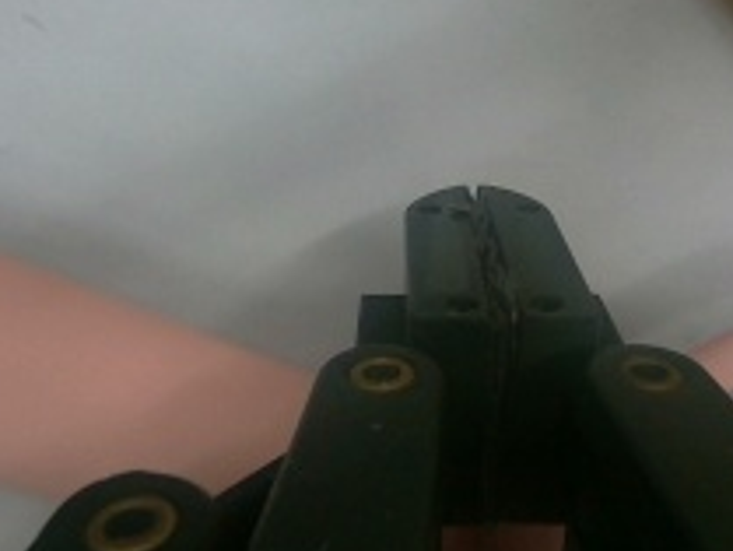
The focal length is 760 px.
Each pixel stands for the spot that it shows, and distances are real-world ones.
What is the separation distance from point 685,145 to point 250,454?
0.08 m

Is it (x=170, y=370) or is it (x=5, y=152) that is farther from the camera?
(x=5, y=152)

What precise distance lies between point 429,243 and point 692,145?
58 mm

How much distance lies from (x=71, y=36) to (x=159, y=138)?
2.8 cm

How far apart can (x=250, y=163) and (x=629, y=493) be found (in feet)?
0.28

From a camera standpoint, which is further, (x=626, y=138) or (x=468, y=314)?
(x=626, y=138)

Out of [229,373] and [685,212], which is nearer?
[229,373]

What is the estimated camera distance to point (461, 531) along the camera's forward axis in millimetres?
83

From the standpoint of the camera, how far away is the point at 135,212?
12.8 centimetres

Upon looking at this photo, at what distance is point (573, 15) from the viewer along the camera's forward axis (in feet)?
0.42

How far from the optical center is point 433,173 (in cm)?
12.4

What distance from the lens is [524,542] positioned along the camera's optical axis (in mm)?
84

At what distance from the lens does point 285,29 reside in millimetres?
134

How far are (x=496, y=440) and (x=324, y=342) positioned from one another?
45 millimetres

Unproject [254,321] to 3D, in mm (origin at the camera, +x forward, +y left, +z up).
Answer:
(120, 17, -7)

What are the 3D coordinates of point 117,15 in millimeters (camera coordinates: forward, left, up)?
(138, 45, 48)

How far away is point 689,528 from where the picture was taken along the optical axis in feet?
0.17

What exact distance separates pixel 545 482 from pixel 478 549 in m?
0.01

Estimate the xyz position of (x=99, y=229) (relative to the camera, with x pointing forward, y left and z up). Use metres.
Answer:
(0.127, 0.044, 0.008)

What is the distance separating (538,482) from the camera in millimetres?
79

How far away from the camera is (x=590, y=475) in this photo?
7.0cm
